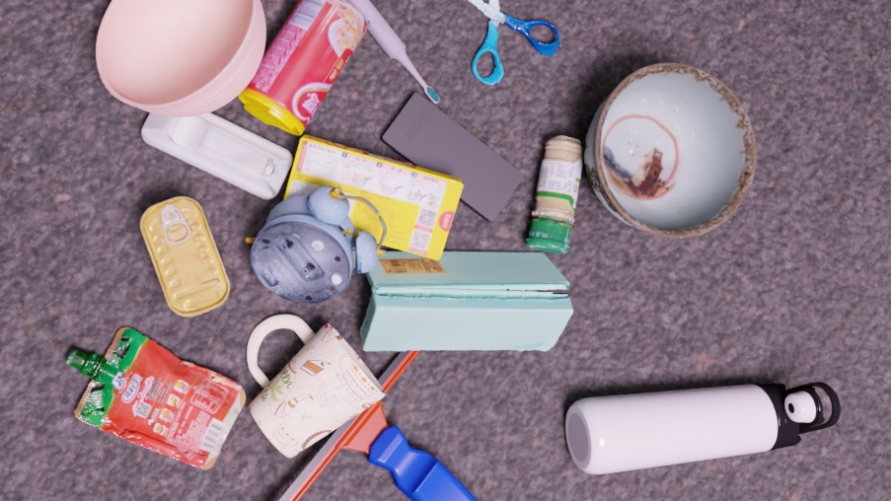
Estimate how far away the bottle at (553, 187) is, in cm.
86.5
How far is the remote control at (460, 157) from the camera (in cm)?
86.1
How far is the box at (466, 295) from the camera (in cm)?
83.3
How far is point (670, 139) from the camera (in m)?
0.81
